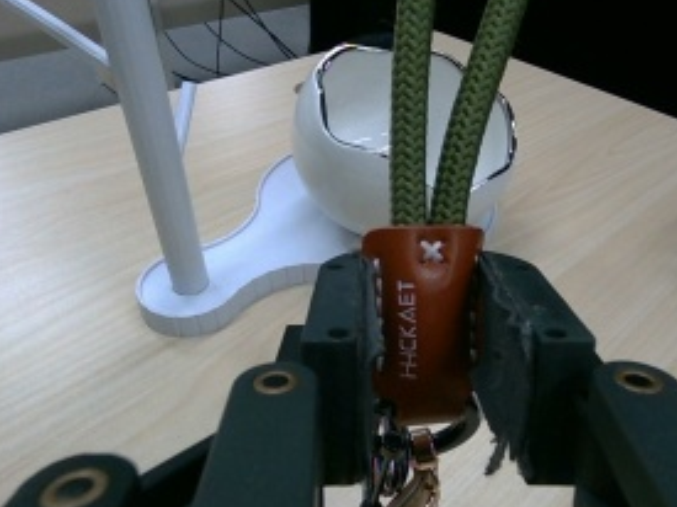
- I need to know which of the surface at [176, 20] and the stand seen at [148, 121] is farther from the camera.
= surface at [176, 20]
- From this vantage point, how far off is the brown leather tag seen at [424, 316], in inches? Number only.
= 3.7
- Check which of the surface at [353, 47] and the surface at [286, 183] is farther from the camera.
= surface at [286, 183]
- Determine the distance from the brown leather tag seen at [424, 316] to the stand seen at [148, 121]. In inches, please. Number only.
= 7.2
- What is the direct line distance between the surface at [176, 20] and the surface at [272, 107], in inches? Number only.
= 51.2
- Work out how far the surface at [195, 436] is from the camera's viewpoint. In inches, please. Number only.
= 9.7
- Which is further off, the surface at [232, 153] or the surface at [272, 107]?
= surface at [272, 107]
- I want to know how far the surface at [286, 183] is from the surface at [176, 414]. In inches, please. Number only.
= 7.4
